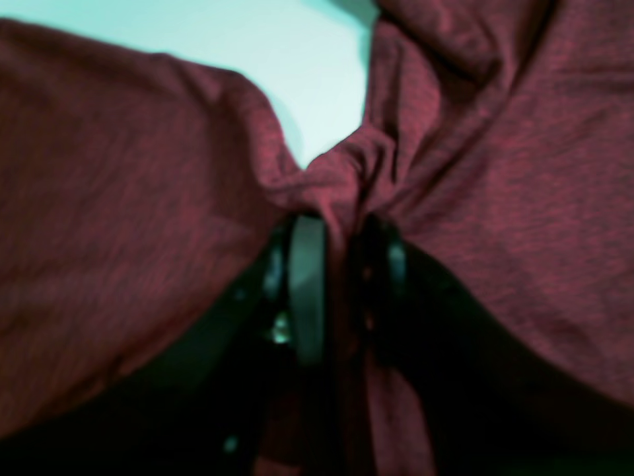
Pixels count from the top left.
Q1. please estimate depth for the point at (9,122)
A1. Close to 126 mm.

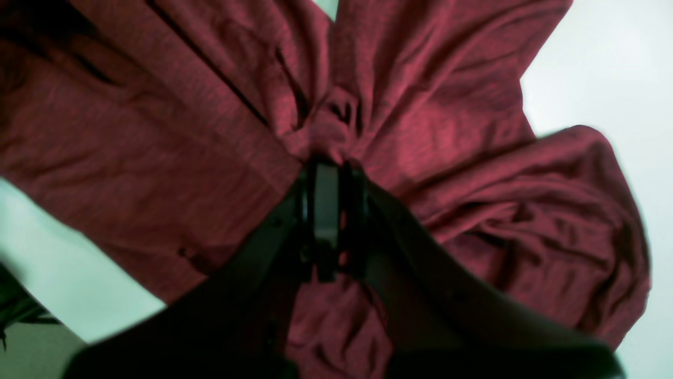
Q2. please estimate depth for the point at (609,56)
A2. Close to 172 mm.

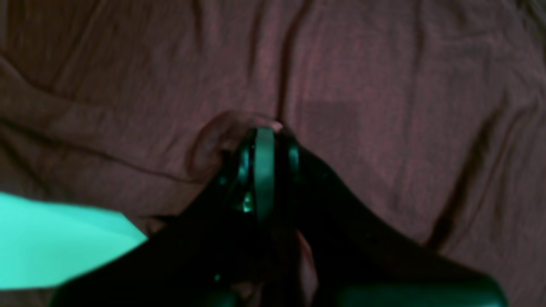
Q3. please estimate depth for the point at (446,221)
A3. Close to 136 mm.

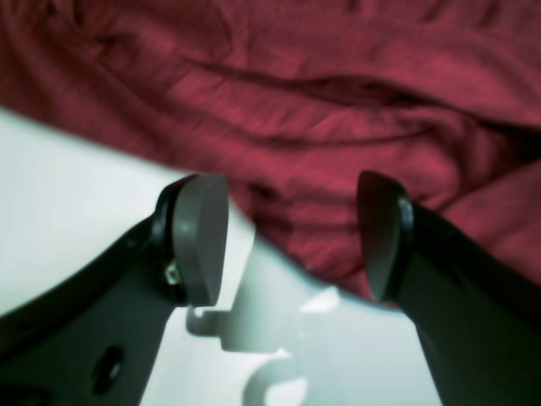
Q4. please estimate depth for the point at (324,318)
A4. Close to 159 mm.

